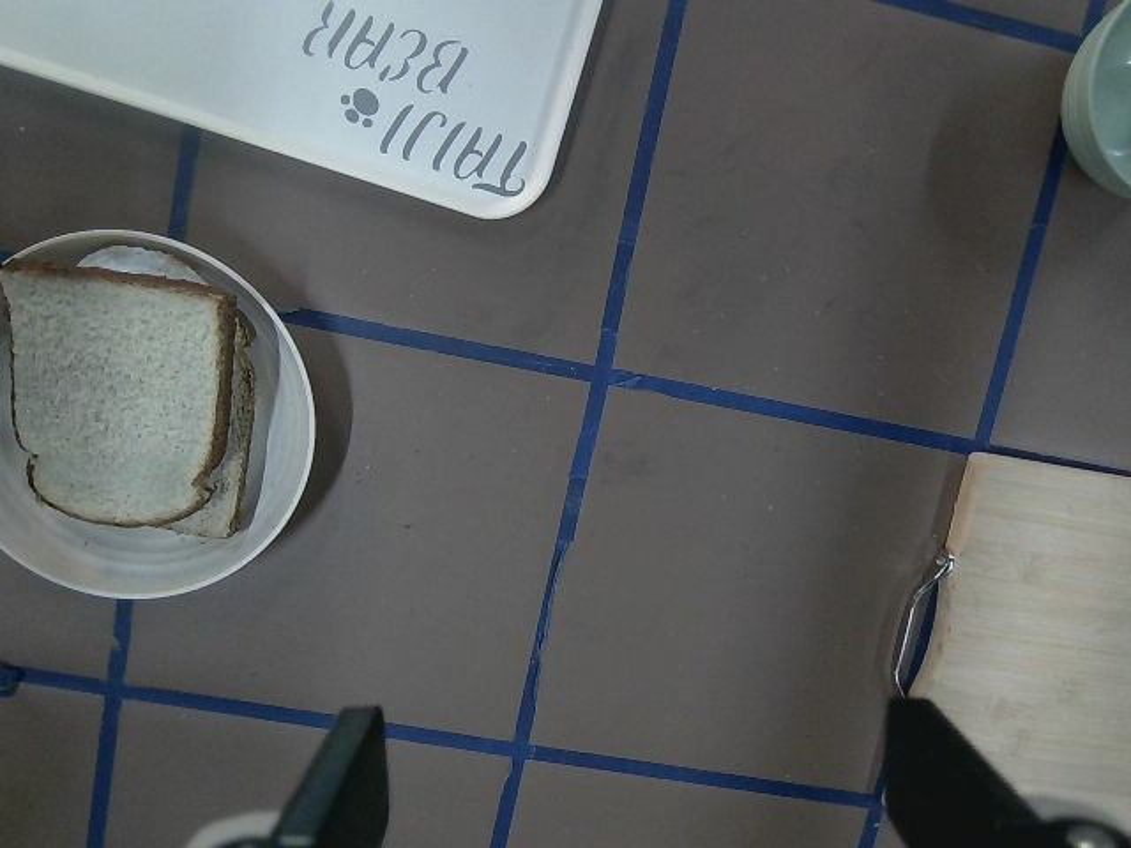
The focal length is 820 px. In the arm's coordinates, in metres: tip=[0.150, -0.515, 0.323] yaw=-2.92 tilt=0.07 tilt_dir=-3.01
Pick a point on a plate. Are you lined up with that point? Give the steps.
Plate: pixel (103, 560)
Going straight down, the gripper lands at: (555, 468)
Gap right in the picture ≈ -0.260 m
Gap up in the picture ≈ -0.045 m
Picture right, in the arm's axes = (cos(yaw), sin(yaw)) = (cos(-2.92), sin(-2.92)) = (-0.976, -0.220)
Picture up, in the arm's axes = (-sin(yaw), cos(yaw)) = (0.220, -0.976)
Move = gap right · picture right + gap up · picture up = -0.260 · (-0.976, -0.220) + (-0.045) · (0.220, -0.976) = (0.244, 0.101) m
Target = tip + move = (0.150, -0.515) + (0.244, 0.101) = (0.394, -0.414) m
Distance to move = √(0.244² + 0.101²) = 0.264 m
Lined up (within 0.02 m)? 0.264 ≥ 0.02, so no
